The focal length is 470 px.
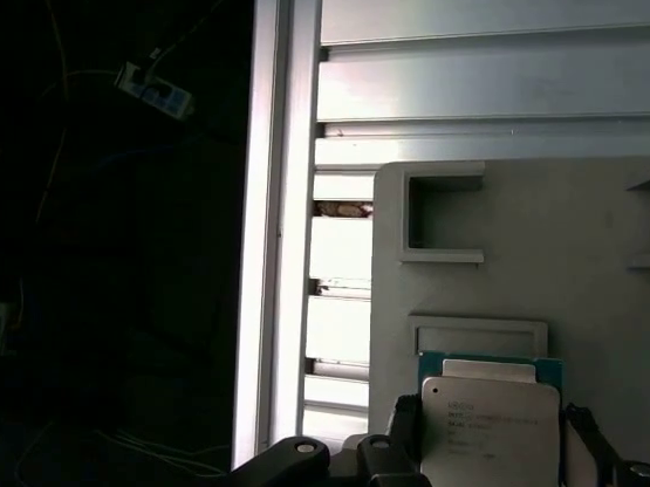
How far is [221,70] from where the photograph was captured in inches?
45.01

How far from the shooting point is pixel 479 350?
0.197 meters

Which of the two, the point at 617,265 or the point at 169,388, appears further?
the point at 169,388

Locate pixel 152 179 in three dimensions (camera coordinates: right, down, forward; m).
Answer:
(-0.435, -0.161, 1.168)

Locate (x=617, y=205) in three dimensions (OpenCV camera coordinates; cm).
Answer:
(12.4, -1.6, 19.5)

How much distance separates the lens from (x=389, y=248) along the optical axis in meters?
0.218

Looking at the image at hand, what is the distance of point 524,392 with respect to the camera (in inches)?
6.05

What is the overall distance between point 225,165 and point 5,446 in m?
0.988

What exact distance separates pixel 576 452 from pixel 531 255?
0.290 ft

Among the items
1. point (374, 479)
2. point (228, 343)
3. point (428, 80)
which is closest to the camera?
point (374, 479)

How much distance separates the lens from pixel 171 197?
3.781 feet

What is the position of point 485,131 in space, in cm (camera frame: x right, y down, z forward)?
(7.5, -5.2, 21.7)

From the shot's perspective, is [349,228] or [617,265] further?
[349,228]

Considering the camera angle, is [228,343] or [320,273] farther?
[228,343]

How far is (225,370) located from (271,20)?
96.9 centimetres

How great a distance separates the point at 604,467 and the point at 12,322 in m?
1.478

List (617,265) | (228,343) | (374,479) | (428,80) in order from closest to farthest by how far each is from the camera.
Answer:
(374,479), (617,265), (428,80), (228,343)

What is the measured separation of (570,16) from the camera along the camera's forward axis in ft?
0.687

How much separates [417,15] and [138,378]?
1145 millimetres

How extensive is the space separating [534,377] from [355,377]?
0.093 meters

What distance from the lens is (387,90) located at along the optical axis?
9.03 inches

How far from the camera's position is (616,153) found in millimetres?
203

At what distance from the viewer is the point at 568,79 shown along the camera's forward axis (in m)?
0.209
